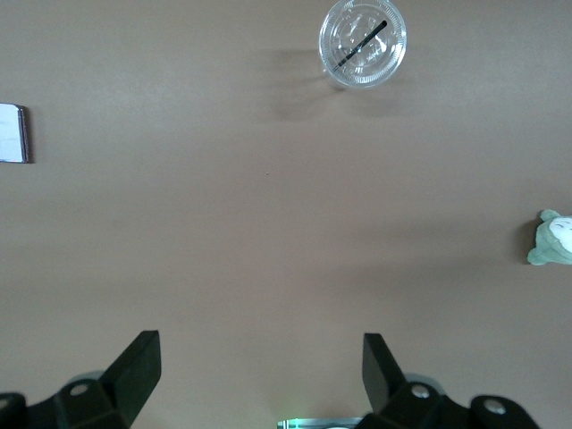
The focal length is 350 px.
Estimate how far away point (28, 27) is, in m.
0.503
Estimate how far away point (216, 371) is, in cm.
62.7
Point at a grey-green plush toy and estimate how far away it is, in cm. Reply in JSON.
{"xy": [554, 240], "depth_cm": 53.0}
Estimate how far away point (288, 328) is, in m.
0.611
